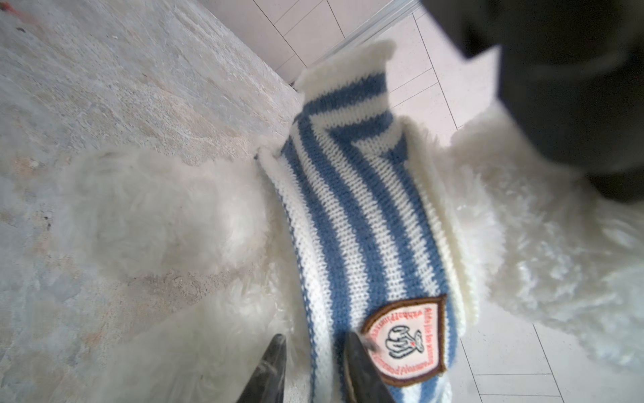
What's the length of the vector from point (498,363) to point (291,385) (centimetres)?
approx 56.3 centimetres
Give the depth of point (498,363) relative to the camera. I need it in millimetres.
Close to 477 millimetres.
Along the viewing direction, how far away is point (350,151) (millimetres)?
Maybe 95 millimetres.
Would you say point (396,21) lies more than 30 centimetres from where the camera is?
yes
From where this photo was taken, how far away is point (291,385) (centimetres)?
Depth: 14.1 centimetres.
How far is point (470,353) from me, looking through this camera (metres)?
Roughly 0.501 metres.
